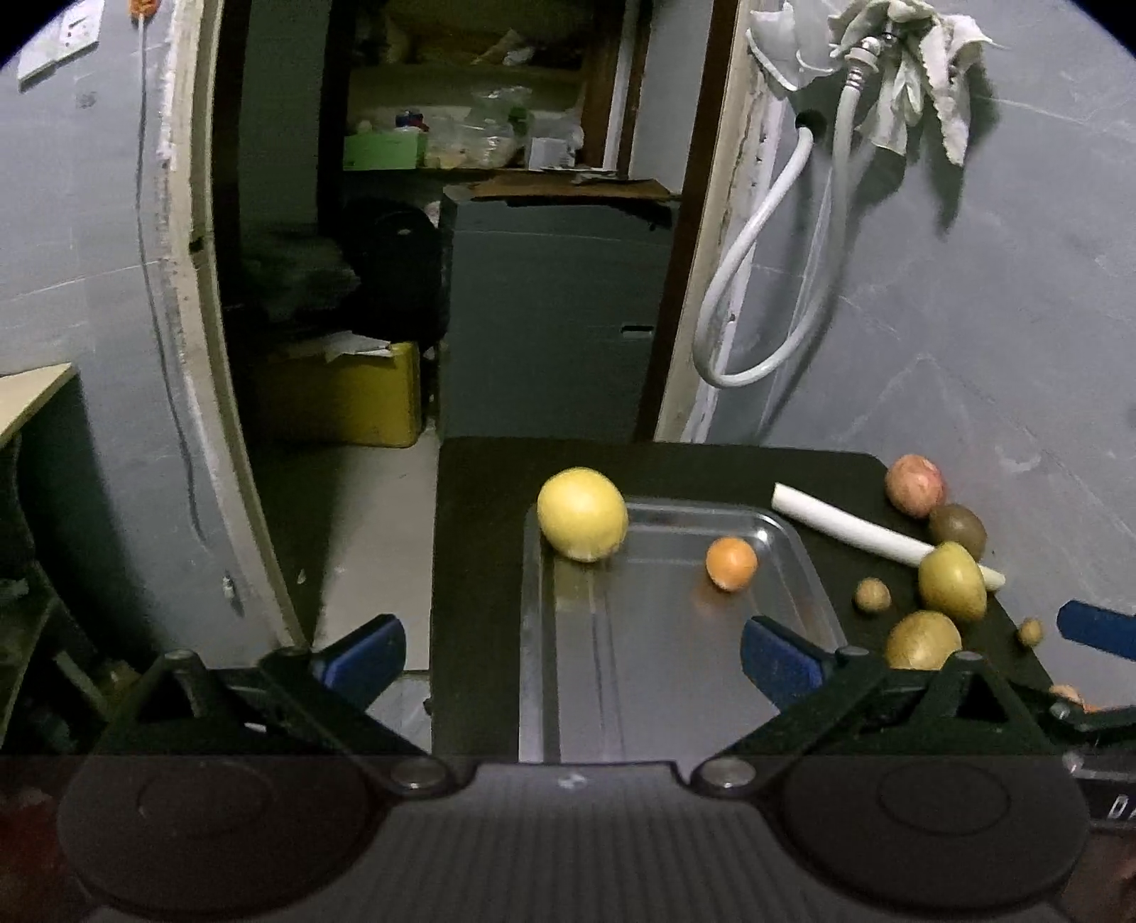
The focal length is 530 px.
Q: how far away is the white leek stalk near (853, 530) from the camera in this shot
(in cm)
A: around 39.0 cm
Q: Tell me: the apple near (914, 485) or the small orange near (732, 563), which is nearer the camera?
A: the small orange
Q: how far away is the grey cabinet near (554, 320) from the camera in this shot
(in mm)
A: around 1046 mm
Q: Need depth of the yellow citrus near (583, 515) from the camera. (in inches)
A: around 12.7 in
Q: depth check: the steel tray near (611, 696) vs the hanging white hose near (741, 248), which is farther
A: the hanging white hose
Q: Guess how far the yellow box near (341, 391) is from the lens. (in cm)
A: around 149.7 cm
